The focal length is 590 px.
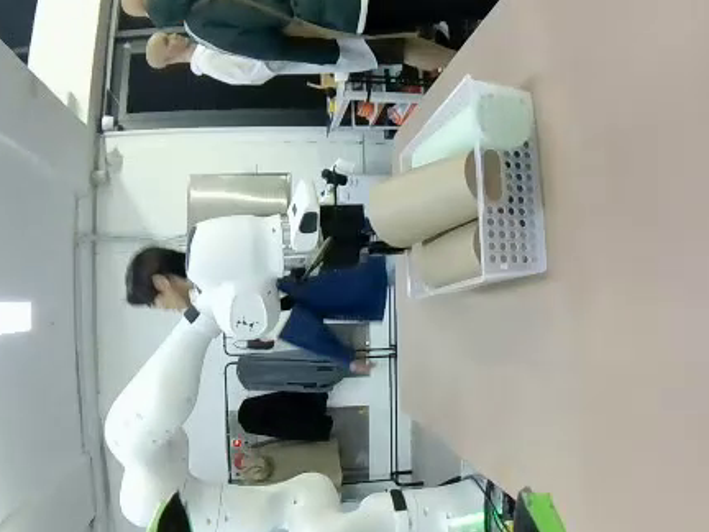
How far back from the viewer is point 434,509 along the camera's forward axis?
3.426 feet

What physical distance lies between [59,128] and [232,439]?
2.521 m

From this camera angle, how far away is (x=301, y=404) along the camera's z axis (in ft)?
14.054

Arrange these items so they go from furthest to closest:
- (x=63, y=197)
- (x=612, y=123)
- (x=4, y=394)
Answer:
1. (x=63, y=197)
2. (x=4, y=394)
3. (x=612, y=123)

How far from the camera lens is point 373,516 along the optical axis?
40.42 inches

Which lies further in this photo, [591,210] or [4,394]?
[4,394]

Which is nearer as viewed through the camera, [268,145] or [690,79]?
[690,79]

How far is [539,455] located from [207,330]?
0.539 m

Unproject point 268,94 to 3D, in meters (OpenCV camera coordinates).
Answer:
(-0.655, -1.331, 4.442)

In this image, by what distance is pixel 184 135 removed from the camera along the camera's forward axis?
433.4 cm

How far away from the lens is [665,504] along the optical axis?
1.211 feet

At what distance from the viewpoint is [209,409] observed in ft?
13.784

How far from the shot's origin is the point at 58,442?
3.340 meters

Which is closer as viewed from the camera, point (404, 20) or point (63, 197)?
point (404, 20)

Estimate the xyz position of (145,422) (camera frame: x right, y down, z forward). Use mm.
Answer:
(-326, 238, 861)

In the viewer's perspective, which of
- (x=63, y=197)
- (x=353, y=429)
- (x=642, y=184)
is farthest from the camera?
(x=353, y=429)

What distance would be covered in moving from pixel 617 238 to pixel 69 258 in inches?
156.81

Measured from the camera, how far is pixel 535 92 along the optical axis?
0.592 m

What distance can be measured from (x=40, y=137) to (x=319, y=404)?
2.687 metres

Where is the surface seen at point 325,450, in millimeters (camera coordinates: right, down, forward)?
(-210, 1345, 4199)

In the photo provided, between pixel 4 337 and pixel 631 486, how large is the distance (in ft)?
10.272

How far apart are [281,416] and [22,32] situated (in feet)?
11.120

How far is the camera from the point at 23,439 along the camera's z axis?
2.864m
